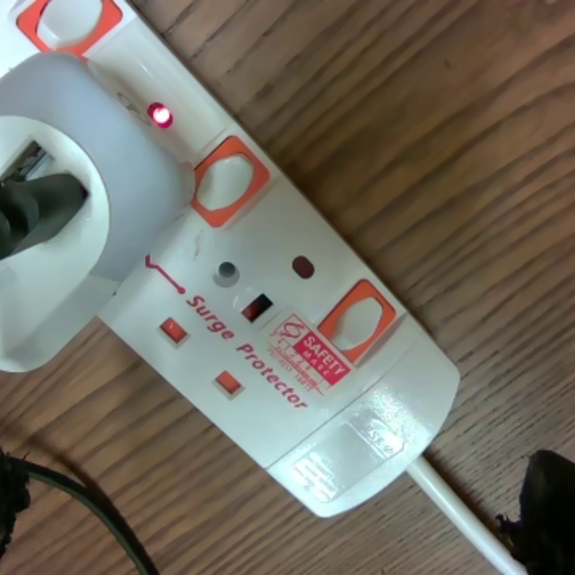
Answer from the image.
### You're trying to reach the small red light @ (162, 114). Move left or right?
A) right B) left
B

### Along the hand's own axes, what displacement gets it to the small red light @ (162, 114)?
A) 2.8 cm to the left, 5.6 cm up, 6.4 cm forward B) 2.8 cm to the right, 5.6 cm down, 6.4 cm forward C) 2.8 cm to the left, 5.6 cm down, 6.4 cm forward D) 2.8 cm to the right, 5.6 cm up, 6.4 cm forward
A

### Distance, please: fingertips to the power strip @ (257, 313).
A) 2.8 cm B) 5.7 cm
B

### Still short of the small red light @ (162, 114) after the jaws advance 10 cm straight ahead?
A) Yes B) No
B

